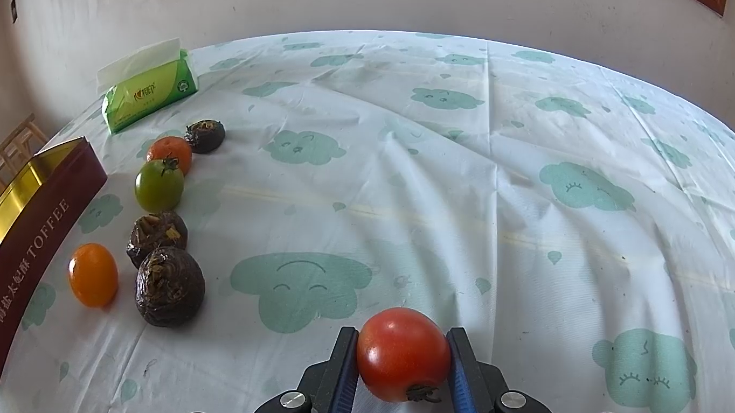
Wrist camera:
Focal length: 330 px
Q1. Distance, the orange located at <167, 147> to the green tomato located at <161, 179>? In cm, please.
A1. About 4.5 centimeters apart.

Q2. Tell me: the orange located at <167, 147> or the dark brown fruit located at <170, 281>, which is nearer the camera?
A2. I'd say the dark brown fruit.

Q3. 7 centimeters wide hole, the small red tomato located at <403, 354> pass or not
A3. yes

